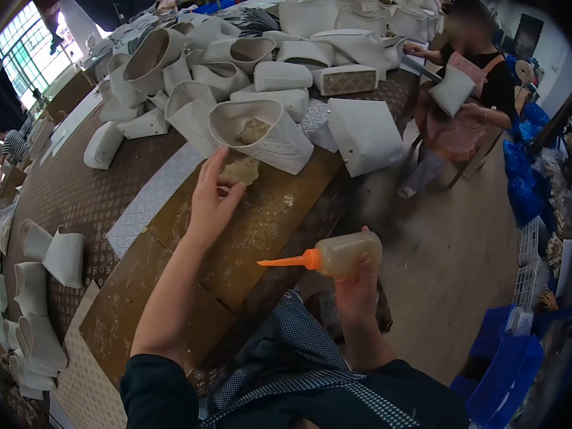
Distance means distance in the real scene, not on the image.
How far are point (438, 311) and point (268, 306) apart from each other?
3.624 ft

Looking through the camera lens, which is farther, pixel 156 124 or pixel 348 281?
pixel 156 124

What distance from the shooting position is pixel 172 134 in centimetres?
58.0

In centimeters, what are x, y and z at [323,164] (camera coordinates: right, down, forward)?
(8.4, -11.2, 48.4)

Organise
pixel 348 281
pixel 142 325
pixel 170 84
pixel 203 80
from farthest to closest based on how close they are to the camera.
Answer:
pixel 203 80 > pixel 170 84 > pixel 348 281 > pixel 142 325

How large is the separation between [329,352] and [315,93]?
2.388ft

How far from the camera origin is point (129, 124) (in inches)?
20.57

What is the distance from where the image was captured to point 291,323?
1.806 ft

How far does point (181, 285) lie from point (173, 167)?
358 mm

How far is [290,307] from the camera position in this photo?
591 millimetres

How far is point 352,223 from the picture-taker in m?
1.208

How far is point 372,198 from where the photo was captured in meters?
1.216

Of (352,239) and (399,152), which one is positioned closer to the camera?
(352,239)

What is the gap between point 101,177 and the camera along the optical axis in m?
0.548

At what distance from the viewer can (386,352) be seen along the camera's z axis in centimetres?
32.0

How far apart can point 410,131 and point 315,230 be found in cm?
136.1

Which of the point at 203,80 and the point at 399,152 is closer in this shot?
the point at 399,152

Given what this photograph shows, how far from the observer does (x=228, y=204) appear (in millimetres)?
330

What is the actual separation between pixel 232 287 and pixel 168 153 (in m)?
0.427

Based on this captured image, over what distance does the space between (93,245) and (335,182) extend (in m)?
0.676

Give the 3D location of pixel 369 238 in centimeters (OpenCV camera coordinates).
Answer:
(12.9, 3.6, 32.1)

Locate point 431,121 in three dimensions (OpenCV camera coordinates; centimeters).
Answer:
(70.7, -44.7, 82.1)

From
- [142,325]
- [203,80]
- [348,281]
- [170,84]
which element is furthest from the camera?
[203,80]
